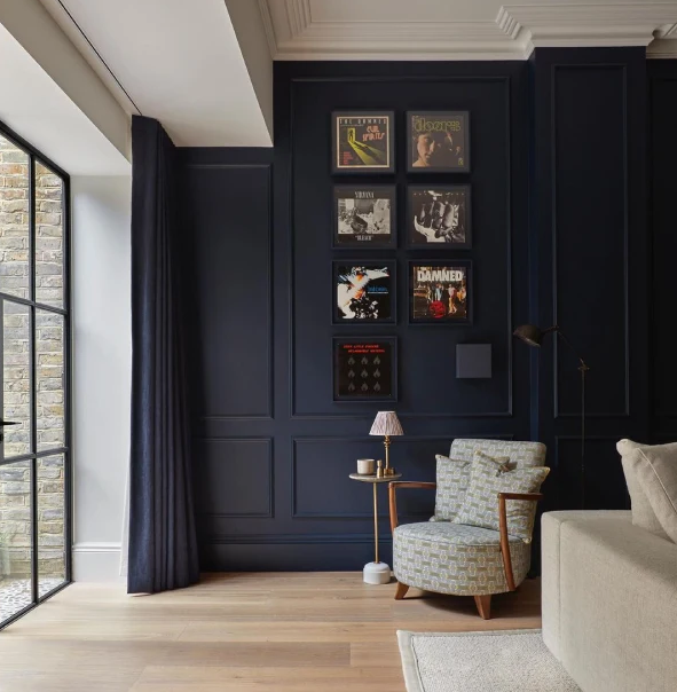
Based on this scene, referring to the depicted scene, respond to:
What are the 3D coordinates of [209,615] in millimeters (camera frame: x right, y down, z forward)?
(-663, 1382, 3772)

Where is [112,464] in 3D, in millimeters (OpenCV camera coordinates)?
(-1376, 723, 4492)

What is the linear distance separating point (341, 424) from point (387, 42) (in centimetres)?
242

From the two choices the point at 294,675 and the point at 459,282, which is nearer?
the point at 294,675

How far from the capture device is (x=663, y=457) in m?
2.40

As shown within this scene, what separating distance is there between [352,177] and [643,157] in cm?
180

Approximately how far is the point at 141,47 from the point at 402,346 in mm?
2316

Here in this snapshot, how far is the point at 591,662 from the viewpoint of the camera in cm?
247

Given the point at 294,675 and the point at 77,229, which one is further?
the point at 77,229

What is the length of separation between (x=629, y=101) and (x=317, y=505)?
318 centimetres

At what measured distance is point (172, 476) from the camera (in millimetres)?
4312

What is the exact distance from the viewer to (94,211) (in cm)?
454

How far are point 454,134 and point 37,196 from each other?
255 cm

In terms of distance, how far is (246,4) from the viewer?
361 centimetres

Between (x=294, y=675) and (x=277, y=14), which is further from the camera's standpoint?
(x=277, y=14)

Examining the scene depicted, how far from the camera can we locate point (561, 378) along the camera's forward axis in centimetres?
450

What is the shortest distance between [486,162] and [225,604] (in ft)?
10.2

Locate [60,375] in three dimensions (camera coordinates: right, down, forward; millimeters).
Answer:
(-1659, 174, 4392)

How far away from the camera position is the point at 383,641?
337 cm

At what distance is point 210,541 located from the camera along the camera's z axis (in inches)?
184

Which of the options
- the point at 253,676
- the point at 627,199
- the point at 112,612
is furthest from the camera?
the point at 627,199

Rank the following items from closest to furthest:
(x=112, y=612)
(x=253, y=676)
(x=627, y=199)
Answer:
1. (x=253, y=676)
2. (x=112, y=612)
3. (x=627, y=199)

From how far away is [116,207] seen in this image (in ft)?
14.9
